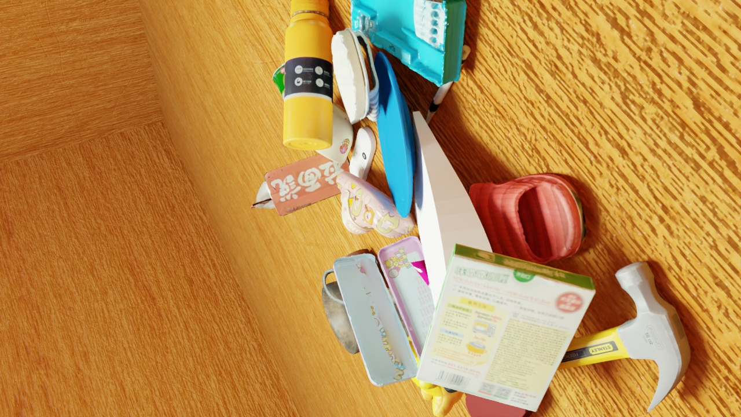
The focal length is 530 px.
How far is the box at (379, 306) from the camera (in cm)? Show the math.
Opposite edges: (366, 252), (405, 380)
Real span ≈ 19.6 cm
Span in pixels = √((405 − 366)² + (380 − 252)²) = 134 px
Distance = focal length × real span ÷ span in pixels = 530 × 19.6 ÷ 134 = 77.5 cm
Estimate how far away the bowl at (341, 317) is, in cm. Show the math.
Opposite edges: (329, 282), (352, 354)
Real span ≈ 16.5 cm
Span in pixels = √((352 − 329)² + (354 − 282)²) = 76 px
Distance = focal length × real span ÷ span in pixels = 530 × 16.5 ÷ 76 = 115.1 cm
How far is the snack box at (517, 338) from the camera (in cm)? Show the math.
Opposite edges: (435, 306), (569, 345)
Real span ≈ 13.9 cm
Span in pixels = √((569 − 435)² + (345 − 306)²) = 140 px
Distance = focal length × real span ÷ span in pixels = 530 × 13.9 ÷ 140 = 52.6 cm
